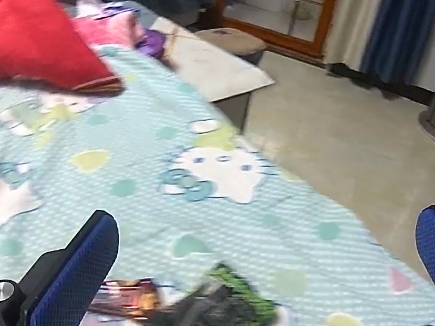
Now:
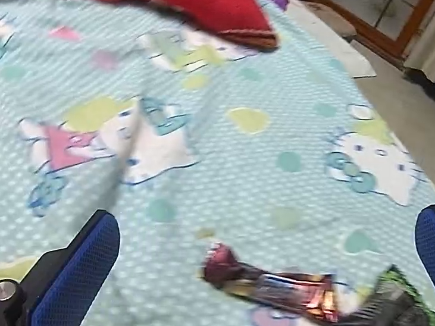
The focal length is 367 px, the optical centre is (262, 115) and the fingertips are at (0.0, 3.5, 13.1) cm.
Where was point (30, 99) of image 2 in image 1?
out of view
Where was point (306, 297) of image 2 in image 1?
[122, 300]
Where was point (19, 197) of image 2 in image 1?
out of view
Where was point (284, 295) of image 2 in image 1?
[102, 300]
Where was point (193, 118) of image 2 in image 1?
[38, 170]
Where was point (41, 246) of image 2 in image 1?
out of view
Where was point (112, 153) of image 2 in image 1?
out of view
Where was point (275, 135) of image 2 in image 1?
[113, 168]
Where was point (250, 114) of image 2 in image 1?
[91, 155]
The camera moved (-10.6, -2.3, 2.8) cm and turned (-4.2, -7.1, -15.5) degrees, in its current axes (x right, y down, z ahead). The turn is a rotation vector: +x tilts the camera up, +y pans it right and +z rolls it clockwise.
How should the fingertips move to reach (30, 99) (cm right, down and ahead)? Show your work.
In image 1: out of view, so can't triangulate
Estimated depth ≈ 20.8 cm
Right of the camera ≈ -15.4 cm
Down from the camera ≈ -1.1 cm
From the fingertips = (right, down, depth) - fingertips = (-15.4, -1.1, 20.8) - (0.0, 3.5, 13.1) = (-15.4, -4.6, 7.7) cm
Between the fingers? no
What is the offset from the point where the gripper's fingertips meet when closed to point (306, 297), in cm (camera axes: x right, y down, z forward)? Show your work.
In image 1: (122, 300)
Lens distortion: too large to triangulate
Estimated depth ≈ 17.4 cm
Right of the camera ≈ 2.3 cm
Down from the camera ≈ 9.5 cm
From the fingertips = (right, down, depth) - fingertips = (2.3, 9.5, 17.4) - (0.0, 3.5, 13.1) = (2.3, 6.0, 4.3) cm
Between the fingers? no
